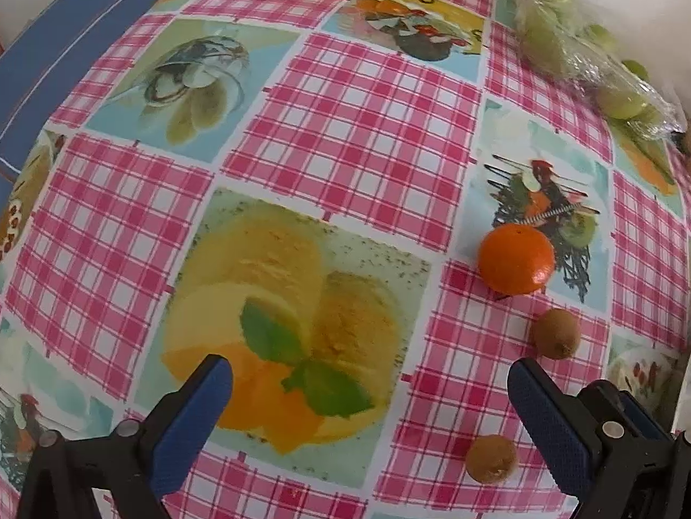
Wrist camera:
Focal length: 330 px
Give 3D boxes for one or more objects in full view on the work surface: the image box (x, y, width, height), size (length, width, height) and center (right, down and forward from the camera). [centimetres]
brown kiwi: [465, 434, 52, 50]; [2.3, 2.2, 2.2]; [6.3, 9.0, 12.3] cm
orange tangerine: [477, 224, 78, 71]; [3.4, 3.0, 3.0]; [7.7, 0.2, 14.4] cm
brown kiwi: [530, 308, 51, 52]; [2.4, 2.2, 2.2]; [10.3, 3.8, 14.1] cm

